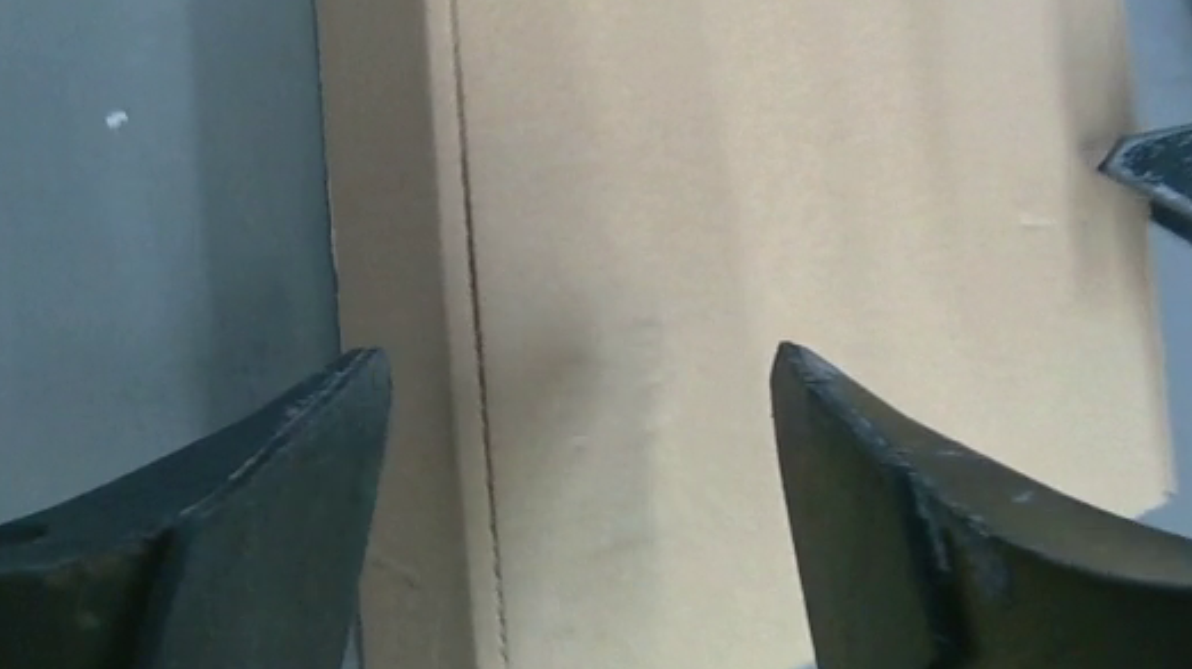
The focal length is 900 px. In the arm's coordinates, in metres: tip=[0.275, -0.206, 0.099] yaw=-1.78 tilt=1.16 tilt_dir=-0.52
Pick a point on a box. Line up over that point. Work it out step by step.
Box: at (674, 110)
Where the gripper would land: (528, 374)
Offset right in the image ≈ 0.031 m
Offset up in the image ≈ 0.055 m
Image right, in the arm's axes = (cos(yaw), sin(yaw)) = (cos(-1.78), sin(-1.78)) = (-0.208, -0.978)
Image up, in the arm's axes = (-sin(yaw), cos(yaw)) = (0.978, -0.208)
Move = offset right × image right + offset up × image up = 0.031 × (-0.208, -0.978) + 0.055 × (0.978, -0.208) = (0.047, -0.042) m
Goal = tip + move = (0.275, -0.206) + (0.047, -0.042) = (0.322, -0.248) m
Distance to move = √(0.047² + (-0.042)²) = 0.063 m
Already lined up (within 0.02 m)? 0.063 ≥ 0.02, so no
